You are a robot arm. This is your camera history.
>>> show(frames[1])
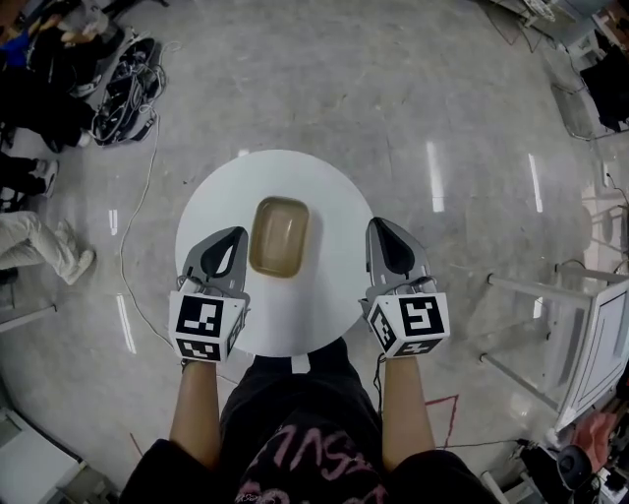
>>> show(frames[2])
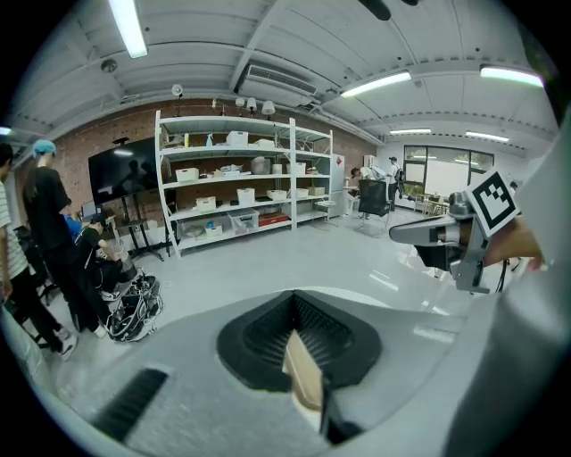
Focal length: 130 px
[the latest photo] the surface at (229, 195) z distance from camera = 2.25 metres.
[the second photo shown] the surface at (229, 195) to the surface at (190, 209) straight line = 0.71 metres.
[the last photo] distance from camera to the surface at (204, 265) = 1.46 metres.
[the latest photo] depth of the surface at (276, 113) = 2.26 metres.
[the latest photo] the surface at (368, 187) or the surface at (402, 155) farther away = The surface at (402, 155).
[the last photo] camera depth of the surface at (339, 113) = 2.92 metres.
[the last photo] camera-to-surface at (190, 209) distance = 1.75 metres.
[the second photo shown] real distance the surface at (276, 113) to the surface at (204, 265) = 2.96 metres.
